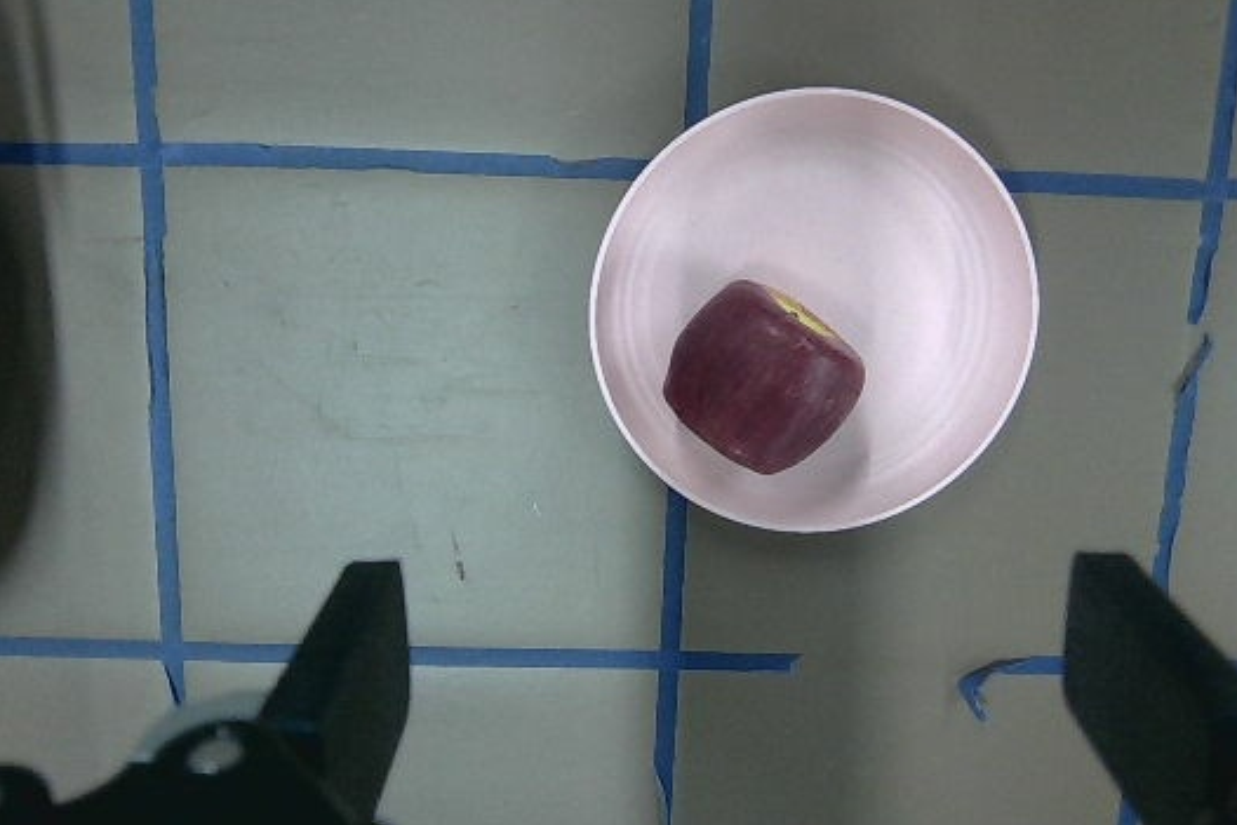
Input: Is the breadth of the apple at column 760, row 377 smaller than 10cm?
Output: yes
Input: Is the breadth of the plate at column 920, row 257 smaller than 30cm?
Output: yes
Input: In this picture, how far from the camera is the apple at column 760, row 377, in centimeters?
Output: about 42.8cm
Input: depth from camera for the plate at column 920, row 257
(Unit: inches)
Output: about 19.6in
